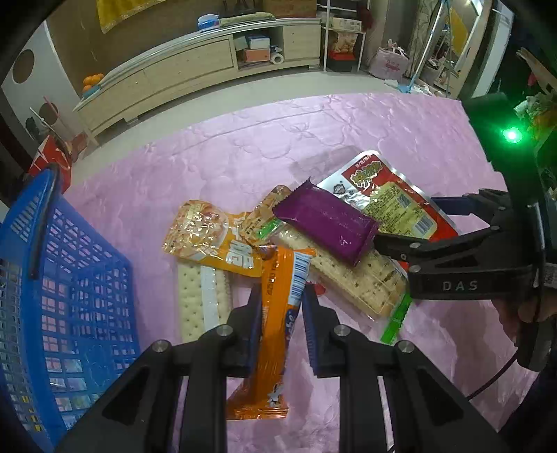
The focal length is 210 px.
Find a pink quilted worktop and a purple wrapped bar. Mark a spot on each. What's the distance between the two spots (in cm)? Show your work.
Pink quilted worktop: pixel (216, 154), depth ≈ 23.7 cm
Purple wrapped bar: pixel (327, 222), depth ≈ 16.4 cm
Gap across the image ≈ 14.3 cm
Depth gap = 23.7 - 16.4 = 7.3 cm
Total distance = sqrt(gap across the image^2 + depth gap^2) = sqrt(14.3^2 + 7.3^2) = 16.1 cm
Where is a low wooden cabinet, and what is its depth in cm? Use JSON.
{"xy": [194, 67], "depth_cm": 91.1}
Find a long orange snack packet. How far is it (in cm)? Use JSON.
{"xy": [276, 313], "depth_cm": 9.8}
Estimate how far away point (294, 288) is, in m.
0.106
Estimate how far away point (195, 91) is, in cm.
110.8
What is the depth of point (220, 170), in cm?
22.6
